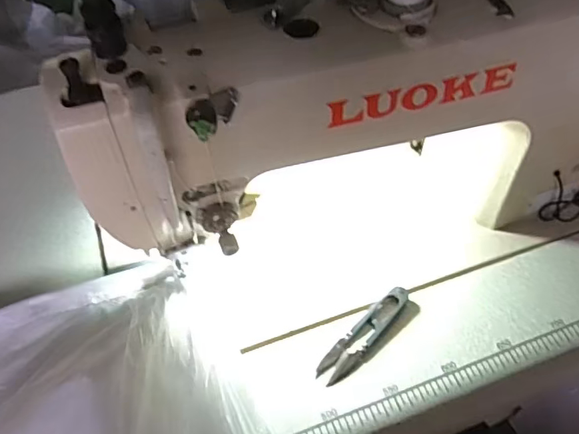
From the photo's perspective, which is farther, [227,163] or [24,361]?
[24,361]

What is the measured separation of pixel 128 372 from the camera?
371 mm

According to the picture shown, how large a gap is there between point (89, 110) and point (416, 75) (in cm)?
18.6

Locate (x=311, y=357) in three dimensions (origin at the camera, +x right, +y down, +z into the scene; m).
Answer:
(0.018, 0.112, 0.408)

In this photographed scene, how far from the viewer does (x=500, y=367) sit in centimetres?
40.3

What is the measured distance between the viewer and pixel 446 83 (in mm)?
316

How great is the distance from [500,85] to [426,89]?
5.6 centimetres

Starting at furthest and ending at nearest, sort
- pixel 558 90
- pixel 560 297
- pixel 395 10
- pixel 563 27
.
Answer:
pixel 560 297
pixel 558 90
pixel 563 27
pixel 395 10

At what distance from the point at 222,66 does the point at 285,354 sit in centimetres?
23.4

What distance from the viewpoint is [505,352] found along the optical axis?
0.410 m

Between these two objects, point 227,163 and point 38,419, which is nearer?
point 227,163

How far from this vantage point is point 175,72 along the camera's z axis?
0.280 meters

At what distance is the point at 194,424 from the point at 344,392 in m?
0.116

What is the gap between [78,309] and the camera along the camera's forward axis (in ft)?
1.391

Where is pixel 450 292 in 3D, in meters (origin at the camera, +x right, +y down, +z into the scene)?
(0.140, 0.066, 0.446)

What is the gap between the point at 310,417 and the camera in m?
0.380

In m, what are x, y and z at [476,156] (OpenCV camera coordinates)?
(0.181, -0.058, 0.496)

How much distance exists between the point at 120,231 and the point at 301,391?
0.599ft

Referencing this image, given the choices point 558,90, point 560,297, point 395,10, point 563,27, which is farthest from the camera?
point 560,297

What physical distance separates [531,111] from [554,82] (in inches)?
1.00

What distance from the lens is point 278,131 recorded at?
1.010 feet

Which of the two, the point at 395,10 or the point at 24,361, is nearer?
the point at 395,10

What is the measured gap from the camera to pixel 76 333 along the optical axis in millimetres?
412
